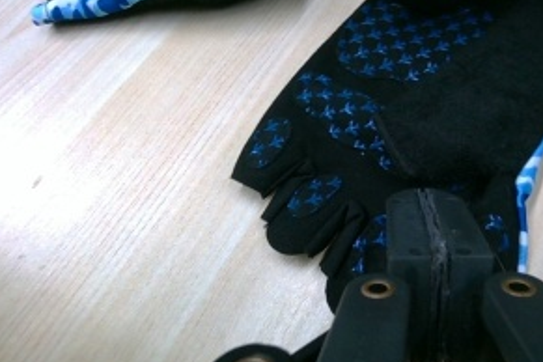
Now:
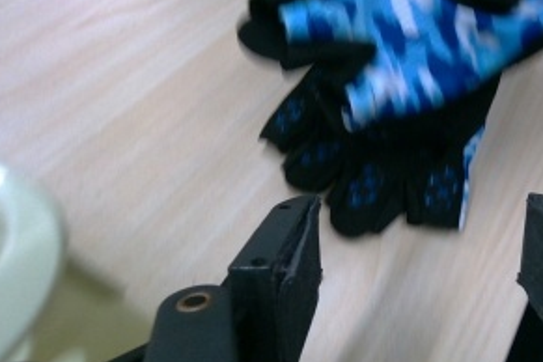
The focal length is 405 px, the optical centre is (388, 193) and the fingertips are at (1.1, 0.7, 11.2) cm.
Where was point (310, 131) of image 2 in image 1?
[297, 163]
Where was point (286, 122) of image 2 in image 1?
[266, 151]
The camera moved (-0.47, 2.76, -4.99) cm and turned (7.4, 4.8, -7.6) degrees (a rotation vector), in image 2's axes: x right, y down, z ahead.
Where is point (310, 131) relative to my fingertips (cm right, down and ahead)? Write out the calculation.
In image 1: (297, 163)
Lens distortion: small
Corrected for the turn = (297, 163) rotated by (-7.4, -4.8, 7.6) degrees = (262, 201)
Disparity in y = 201 − 131 = 70 px
Pixels from centre = 201 − 193 = 8 px
Depth = (focal length × move down − pixels from centre × move ahead) ÷ disparity = (405 × 2.76 − 8 × (-4.99)) ÷ 70 = (1117.8 − (-39.92)) ÷ 70 = 1157.72 ÷ 70 = 16.5 cm
Right of the camera = (x − centre x) × depth ÷ focal length = (310 − 388) × 16.5 ÷ 405 = -3.2 cm
Down from the camera = (y − centre y) × depth ÷ focal length = (131 − 193) × 16.5 ÷ 405 = -2.5 cm
Offset = (right, down, depth) − fingertips = (-3.2, -2.5, 16.5) − (1.1, 0.7, 11.2) = (-4.3, -3.2, 5.3) cm
Between the fingers? no
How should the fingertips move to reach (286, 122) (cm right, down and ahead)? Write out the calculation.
In image 1: (266, 151)
Lens distortion: small
Corrected for the turn = (266, 151) rotated by (-7.4, -4.8, 7.6) degrees = (232, 185)
Disparity in y = 185 − 122 = 63 px
Pixels from centre = 185 − 193 = -8 px
Depth = (focal length × move down − pixels from centre × move ahead) ÷ disparity = (405 × 2.76 − (-8) × (-4.99)) ÷ 63 = (1117.8 − 39.92) ÷ 63 = 1077.88 ÷ 63 = 17.1 cm
Right of the camera = (x − centre x) × depth ÷ focal length = (286 − 388) × 17.1 ÷ 405 = -4.3 cm
Down from the camera = (y − centre y) × depth ÷ focal length = (122 − 193) × 17.1 ÷ 405 = -3.0 cm
Offset = (right, down, depth) − fingertips = (-4.3, -3.0, 17.1) − (1.1, 0.7, 11.2) = (-5.4, -3.7, 5.9) cm
Between the fingers? no
